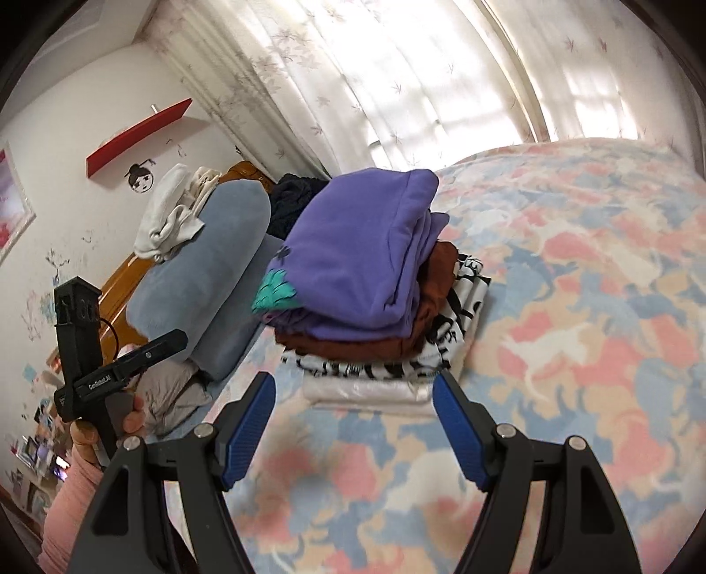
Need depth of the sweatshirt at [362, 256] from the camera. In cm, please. 31.7 cm.
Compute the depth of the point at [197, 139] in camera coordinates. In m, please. 1.196 m.
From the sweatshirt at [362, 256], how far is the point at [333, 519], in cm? 37.6 cm.
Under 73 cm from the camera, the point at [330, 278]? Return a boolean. True
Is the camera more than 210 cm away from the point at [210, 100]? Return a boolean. False
